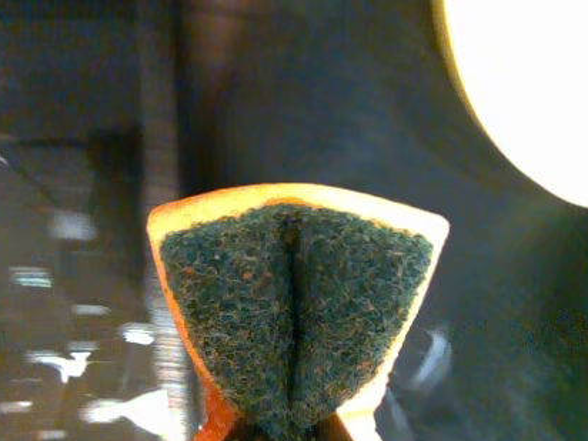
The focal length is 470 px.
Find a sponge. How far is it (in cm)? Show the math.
Position in the image: (297, 261)
Edges: (167, 298), (385, 376)
Size in the image = √((385 − 167)² + (376 − 298)²) = 232 px
Physical size ≈ 4.2 cm
Depth = focal length × physical size ÷ size in the image = 470 × 4.2 ÷ 232 = 8.5 cm
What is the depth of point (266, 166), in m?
0.159
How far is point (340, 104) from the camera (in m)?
0.163
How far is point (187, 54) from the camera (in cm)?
14.5
